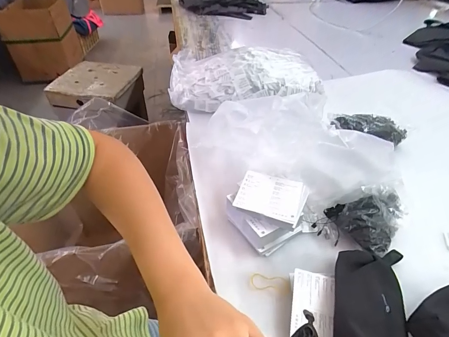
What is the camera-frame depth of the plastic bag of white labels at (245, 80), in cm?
83.9
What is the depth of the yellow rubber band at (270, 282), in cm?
41.4
